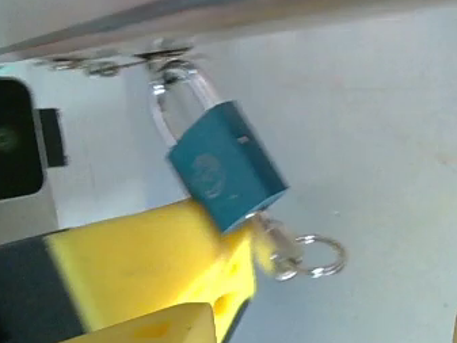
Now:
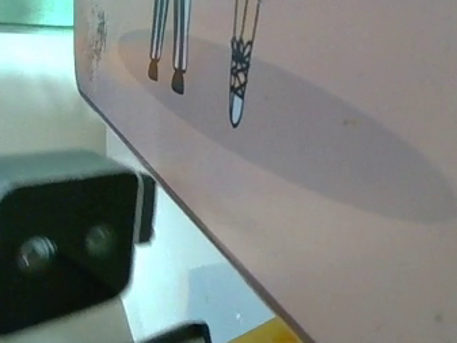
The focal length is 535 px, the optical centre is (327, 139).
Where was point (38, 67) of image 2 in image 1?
out of view
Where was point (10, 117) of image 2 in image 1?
out of view
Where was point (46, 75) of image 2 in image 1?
out of view
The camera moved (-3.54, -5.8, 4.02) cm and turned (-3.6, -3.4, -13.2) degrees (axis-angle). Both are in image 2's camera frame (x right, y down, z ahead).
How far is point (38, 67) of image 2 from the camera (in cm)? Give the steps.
Match in image 1: out of view, so can't triangulate
Depth ≈ 57.7 cm
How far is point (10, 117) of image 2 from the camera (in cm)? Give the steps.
Match in image 1: out of view, so can't triangulate
Depth ≈ 57.7 cm
